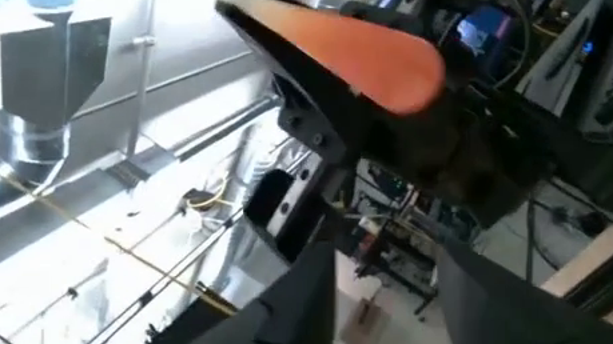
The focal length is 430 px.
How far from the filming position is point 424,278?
14.551ft

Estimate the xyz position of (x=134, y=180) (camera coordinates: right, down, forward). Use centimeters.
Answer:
(-130.8, 6.8, 342.4)

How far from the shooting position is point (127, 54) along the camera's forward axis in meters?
3.02

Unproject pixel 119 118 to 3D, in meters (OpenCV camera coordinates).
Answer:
(-1.370, -0.399, 3.314)

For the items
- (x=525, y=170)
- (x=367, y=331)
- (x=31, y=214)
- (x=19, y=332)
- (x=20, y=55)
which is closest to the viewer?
(x=525, y=170)

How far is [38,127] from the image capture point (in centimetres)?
210.8

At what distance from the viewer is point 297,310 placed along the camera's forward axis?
0.07 metres

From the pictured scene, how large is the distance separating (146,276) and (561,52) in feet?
12.58

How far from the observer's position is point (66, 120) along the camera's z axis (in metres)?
2.21

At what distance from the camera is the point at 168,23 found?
316.4cm

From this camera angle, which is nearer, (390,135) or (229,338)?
(229,338)

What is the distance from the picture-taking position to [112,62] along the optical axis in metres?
2.96

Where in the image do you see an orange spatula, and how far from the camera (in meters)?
[353,48], 0.125 meters

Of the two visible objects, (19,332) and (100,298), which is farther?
(100,298)

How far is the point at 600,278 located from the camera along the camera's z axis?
58.7 centimetres

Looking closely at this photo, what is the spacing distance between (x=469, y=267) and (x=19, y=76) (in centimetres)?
216.5

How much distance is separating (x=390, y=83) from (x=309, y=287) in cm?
6.6

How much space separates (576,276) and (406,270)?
12.952 ft
